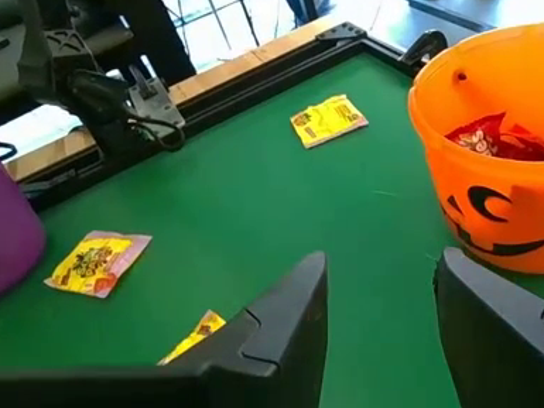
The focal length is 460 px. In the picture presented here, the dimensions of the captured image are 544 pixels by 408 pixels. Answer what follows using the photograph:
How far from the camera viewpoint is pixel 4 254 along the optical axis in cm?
49.4

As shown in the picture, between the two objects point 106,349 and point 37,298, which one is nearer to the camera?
point 106,349

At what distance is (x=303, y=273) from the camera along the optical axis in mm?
89

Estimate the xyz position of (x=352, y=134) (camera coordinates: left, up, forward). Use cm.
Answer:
(-9.7, 8.2, 53.4)

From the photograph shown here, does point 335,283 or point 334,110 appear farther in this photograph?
point 334,110

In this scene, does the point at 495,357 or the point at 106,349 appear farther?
the point at 106,349

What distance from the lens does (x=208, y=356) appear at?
0.061 meters

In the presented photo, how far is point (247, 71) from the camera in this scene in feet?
2.307

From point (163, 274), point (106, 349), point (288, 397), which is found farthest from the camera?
point (163, 274)

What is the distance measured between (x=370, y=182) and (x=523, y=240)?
19.5cm

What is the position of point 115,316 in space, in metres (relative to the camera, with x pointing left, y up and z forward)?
(0.141, -0.103, 0.448)

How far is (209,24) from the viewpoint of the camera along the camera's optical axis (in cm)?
336.2

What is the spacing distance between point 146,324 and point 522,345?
0.404 metres

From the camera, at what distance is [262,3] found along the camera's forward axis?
333.0 cm

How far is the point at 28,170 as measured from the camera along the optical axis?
0.716 m

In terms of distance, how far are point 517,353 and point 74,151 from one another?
0.738m

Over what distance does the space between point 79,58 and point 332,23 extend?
16.35 inches

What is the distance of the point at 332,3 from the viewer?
3242 mm

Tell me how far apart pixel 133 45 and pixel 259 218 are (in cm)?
58.9

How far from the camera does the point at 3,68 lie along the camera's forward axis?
89.8 centimetres

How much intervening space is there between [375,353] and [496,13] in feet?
8.779

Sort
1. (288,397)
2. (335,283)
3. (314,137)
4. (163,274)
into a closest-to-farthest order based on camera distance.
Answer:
1. (288,397)
2. (335,283)
3. (163,274)
4. (314,137)

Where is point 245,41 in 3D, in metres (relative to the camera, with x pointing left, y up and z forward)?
(0.163, 1.060, 3.015)
